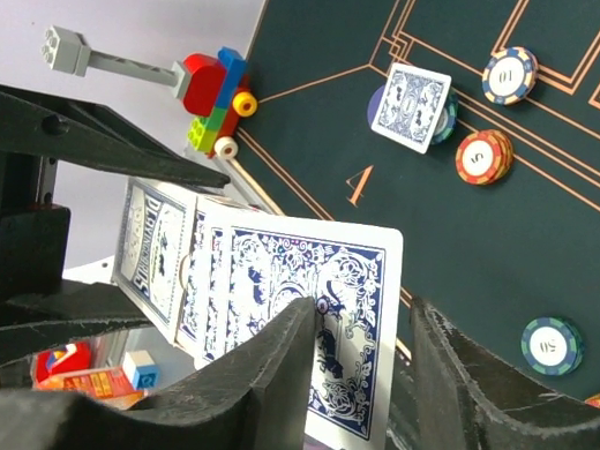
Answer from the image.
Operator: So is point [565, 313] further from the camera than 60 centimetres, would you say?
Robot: no
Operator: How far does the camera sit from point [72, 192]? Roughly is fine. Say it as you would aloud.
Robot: seventy-two centimetres
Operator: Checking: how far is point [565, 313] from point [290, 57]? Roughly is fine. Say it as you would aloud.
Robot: forty-one centimetres
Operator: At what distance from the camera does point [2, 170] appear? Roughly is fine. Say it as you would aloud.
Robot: twenty-two centimetres
